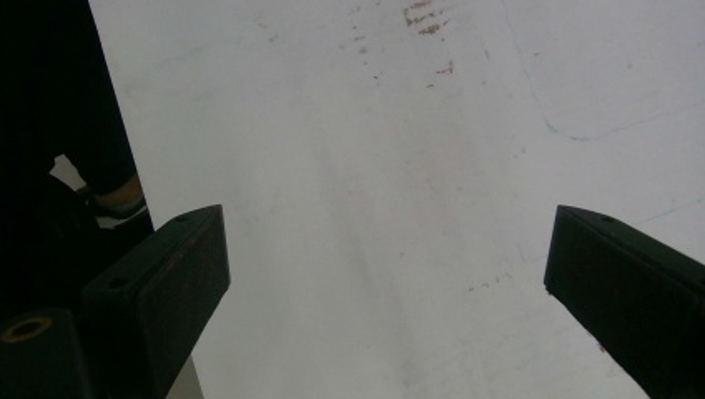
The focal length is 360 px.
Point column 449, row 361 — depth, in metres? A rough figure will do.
0.26 m

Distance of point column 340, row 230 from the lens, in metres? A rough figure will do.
0.26 m

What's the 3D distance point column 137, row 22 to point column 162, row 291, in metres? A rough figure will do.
0.28 m

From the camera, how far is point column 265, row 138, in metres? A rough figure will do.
0.27 m

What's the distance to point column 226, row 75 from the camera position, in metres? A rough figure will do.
0.27 m

